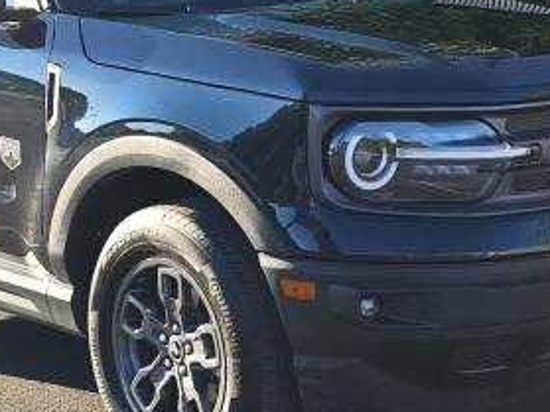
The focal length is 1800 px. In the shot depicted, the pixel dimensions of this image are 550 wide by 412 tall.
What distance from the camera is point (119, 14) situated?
17.7 ft

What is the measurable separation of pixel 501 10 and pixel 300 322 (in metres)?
1.36

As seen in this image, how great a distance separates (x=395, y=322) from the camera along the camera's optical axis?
4552 millimetres

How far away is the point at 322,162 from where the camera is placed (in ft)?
15.2

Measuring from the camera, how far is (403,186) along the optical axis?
4625 mm

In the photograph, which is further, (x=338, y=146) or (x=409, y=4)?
(x=409, y=4)

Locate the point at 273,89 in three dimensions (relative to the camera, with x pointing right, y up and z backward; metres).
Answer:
(-0.01, 0.31, -4.72)

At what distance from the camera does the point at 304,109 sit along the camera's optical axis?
4.64 meters

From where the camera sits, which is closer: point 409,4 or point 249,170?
point 249,170

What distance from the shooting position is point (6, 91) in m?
5.47

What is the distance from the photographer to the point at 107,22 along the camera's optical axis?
5280mm

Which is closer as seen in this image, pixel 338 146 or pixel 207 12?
pixel 338 146

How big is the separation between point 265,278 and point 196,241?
0.23m

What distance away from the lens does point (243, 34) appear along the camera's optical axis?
506cm

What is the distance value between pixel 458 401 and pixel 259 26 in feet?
4.05

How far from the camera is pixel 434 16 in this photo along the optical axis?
211 inches

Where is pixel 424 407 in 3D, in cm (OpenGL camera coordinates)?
(39, -52, -469)

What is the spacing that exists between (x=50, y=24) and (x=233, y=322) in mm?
1184

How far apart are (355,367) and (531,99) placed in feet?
2.71

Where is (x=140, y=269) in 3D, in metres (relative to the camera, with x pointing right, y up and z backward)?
(-0.38, -0.18, -5.13)

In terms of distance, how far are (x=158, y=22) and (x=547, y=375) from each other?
153cm
